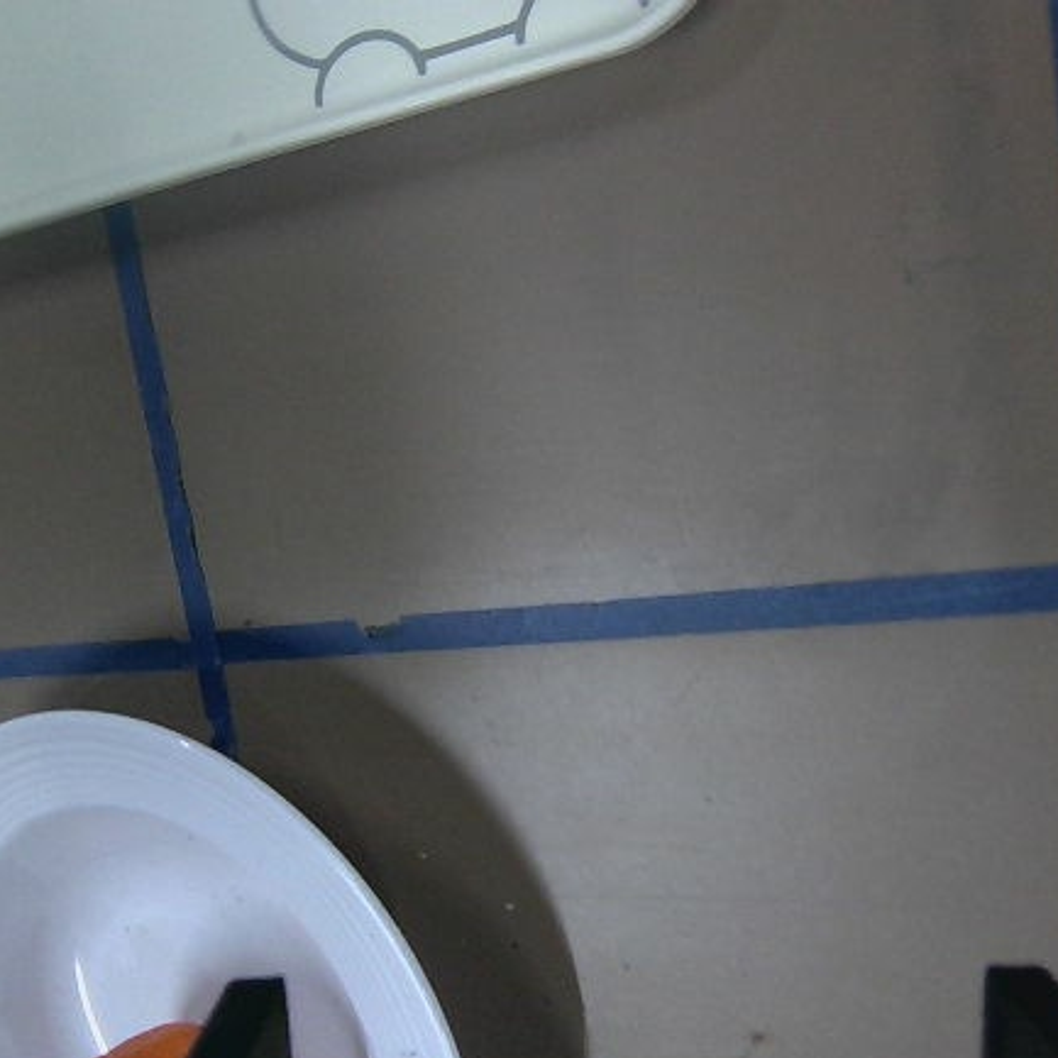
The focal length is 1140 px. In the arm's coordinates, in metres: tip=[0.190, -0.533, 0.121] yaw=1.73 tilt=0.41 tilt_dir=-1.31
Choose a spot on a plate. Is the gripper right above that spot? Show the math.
Plate: at (91, 868)
Going straight down, the gripper lands at: (793, 759)
Error right in the picture ≈ -0.214 m
Error up in the picture ≈ -0.055 m
Picture right, in the arm's axes = (cos(yaw), sin(yaw)) = (cos(1.73), sin(1.73)) = (-0.159, 0.987)
Picture up, in the arm's axes = (-sin(yaw), cos(yaw)) = (-0.987, -0.159)
Move = error right × picture right + error up × picture up = -0.214 × (-0.159, 0.987) + (-0.055) × (-0.987, -0.159) = (0.088, -0.202) m
New position = tip + move = (0.190, -0.533) + (0.088, -0.202) = (0.278, -0.735) m
Length of the move = √(0.088² + (-0.202)²) = 0.220 m
Lined up (within 0.02 m)? 0.220 ≥ 0.02, so no
